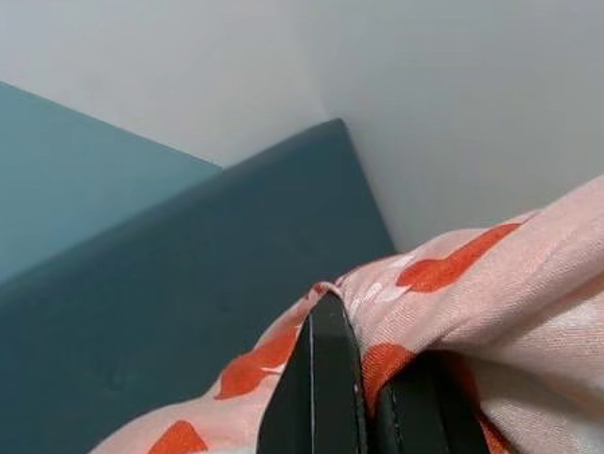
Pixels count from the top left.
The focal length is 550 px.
The spot at pixel x=203, y=45 is at a depth of 90.6 centimetres.
The image puts the spot at pixel x=359, y=136 at a depth of 110.1 centimetres.
The spot at pixel x=80, y=208 is at a depth of 87.5 centimetres.
Relative to the camera, the spot at pixel x=421, y=390 sits at a depth of 7.7 centimetres.
Seen from the camera, the spot at pixel x=147, y=220 lies at a depth of 83.9 centimetres.
The depth of the spot at pixel x=536, y=399 is 7.9 centimetres.
